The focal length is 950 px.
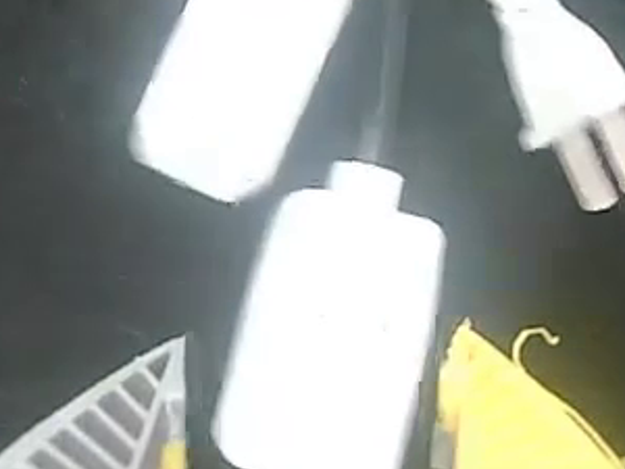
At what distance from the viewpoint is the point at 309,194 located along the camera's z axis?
0.15m

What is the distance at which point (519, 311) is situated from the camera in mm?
180

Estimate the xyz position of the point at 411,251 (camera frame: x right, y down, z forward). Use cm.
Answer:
(1.6, 0.3, 15.5)

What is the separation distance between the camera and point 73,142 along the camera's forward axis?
16.1 centimetres

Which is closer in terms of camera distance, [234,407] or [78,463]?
[78,463]

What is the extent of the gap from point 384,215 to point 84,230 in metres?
0.05

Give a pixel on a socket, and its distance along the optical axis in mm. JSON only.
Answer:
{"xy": [323, 272], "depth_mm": 151}

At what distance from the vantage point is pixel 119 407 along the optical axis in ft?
0.37

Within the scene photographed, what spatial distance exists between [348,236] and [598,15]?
0.07 metres

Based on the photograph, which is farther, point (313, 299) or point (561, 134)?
point (561, 134)

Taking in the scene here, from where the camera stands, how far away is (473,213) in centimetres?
17.7

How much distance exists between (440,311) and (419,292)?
2.3 cm

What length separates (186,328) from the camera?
0.17 meters

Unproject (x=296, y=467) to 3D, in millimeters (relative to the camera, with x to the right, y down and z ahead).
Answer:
(-3, 37, 151)

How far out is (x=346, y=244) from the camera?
152 mm

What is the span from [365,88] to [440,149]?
18 millimetres

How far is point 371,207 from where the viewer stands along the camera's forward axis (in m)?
0.15

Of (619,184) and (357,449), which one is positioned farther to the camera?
(619,184)
